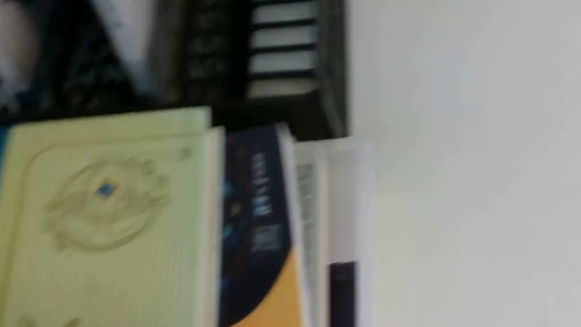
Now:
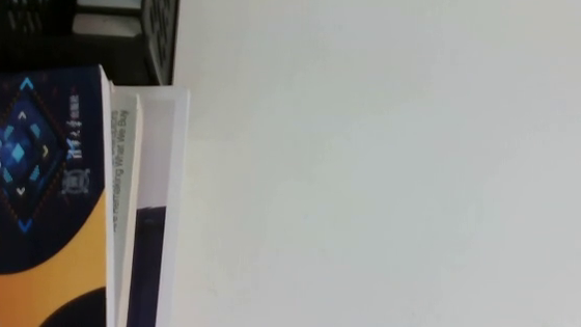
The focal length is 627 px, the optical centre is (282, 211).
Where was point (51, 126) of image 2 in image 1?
[237, 185]
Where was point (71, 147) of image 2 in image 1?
[257, 205]
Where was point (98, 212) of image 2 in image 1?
[288, 267]
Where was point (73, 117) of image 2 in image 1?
[257, 175]
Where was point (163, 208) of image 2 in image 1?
[352, 263]
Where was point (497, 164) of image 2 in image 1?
out of view
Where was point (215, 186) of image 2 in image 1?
[402, 237]
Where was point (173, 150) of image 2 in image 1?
[357, 200]
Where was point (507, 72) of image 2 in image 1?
out of view
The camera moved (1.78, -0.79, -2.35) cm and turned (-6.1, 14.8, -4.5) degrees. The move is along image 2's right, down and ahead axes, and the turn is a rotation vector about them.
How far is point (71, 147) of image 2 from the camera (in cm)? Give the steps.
Match in image 1: (257, 205)
Lens distortion: small
With the camera's turn undone = (257, 205) rotated by (6.1, -14.8, 4.5) degrees = (92, 127)
Disparity in x = 92 − 71 = 21 px
Pixels from centre = 92 − 282 = -190 px
Depth = (focal length × move right − pixels from centre × move ahead) ÷ disparity = (627 × 1.78 − (-190) × (-2.35)) ÷ 21 = (1116.06 − 446.5) ÷ 21 = 669.56 ÷ 21 = 31.9 cm
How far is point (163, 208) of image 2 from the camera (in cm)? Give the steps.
Match in image 1: (352, 263)
Lens distortion: small
With the camera's turn undone = (352, 263) rotated by (6.1, -14.8, 4.5) degrees = (187, 195)
Disparity in x = 187 − 163 = 24 px
Pixels from centre = 187 − 282 = -95 px
Depth = (focal length × move right − pixels from centre × move ahead) ÷ disparity = (627 × 1.78 − (-95) × (-2.35)) ÷ 24 = (1116.06 − 223.25) ÷ 24 = 892.81 ÷ 24 = 37.2 cm
